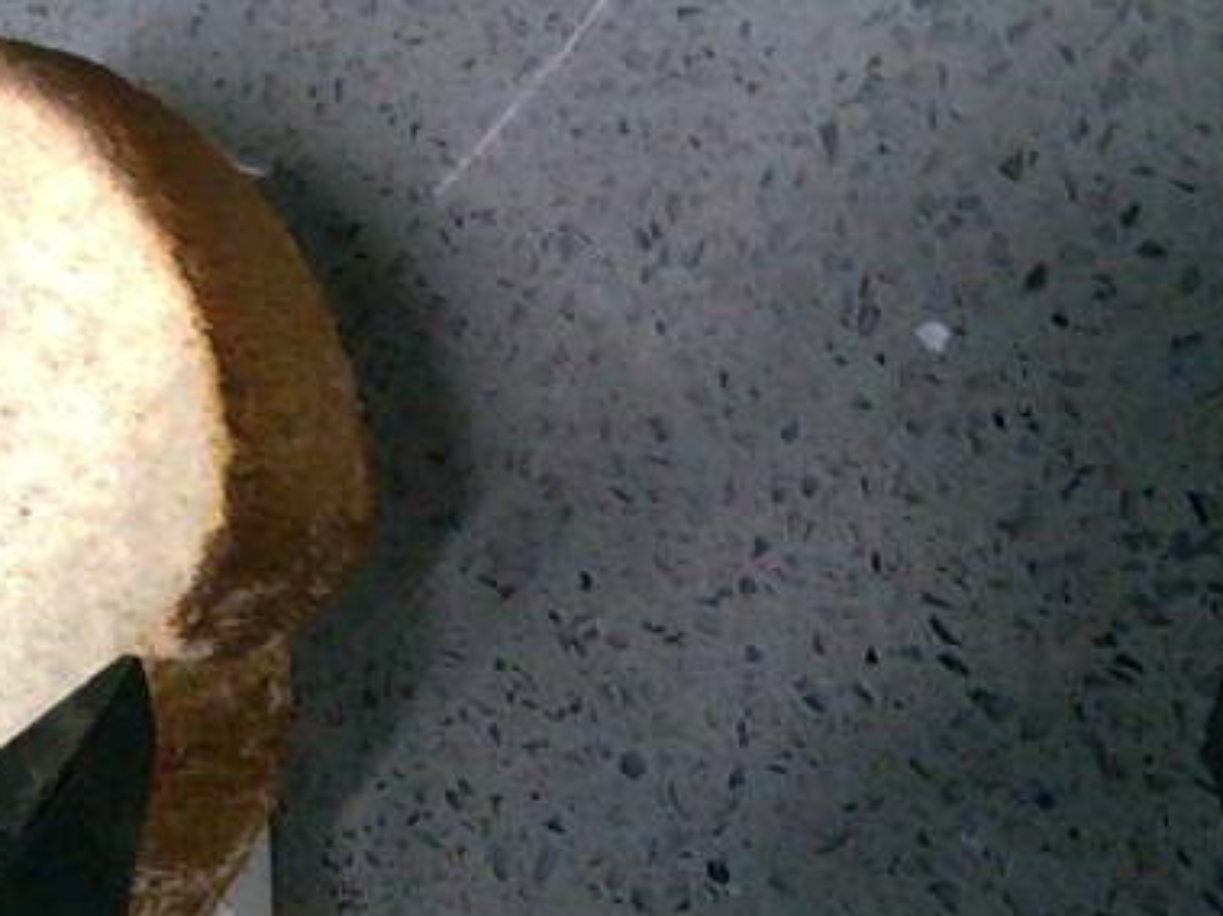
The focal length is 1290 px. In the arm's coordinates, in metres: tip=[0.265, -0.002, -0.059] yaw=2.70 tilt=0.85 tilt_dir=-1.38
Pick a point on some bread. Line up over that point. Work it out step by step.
Bread: pixel (50, 437)
Spot straight below the gripper: (792, 668)
Gap right in the picture ~ -0.063 m
Gap up in the picture ~ 0.021 m
Picture right, in the arm's axes = (cos(yaw), sin(yaw)) = (cos(2.70), sin(2.70)) = (-0.904, 0.427)
Picture up, in the arm's axes = (-sin(yaw), cos(yaw)) = (-0.427, -0.904)
Move = gap right * picture right + gap up * picture up = -0.063 * (-0.904, 0.427) + 0.021 * (-0.427, -0.904) = (0.048, -0.046) m
Goal = tip + move = (0.265, -0.002) + (0.048, -0.046) = (0.313, -0.048) m
Distance to move = sqrt(0.048**2 + (-0.046)**2) = 0.066 m
Lined up already (within 0.02 m)? 0.066 >= 0.02, so no
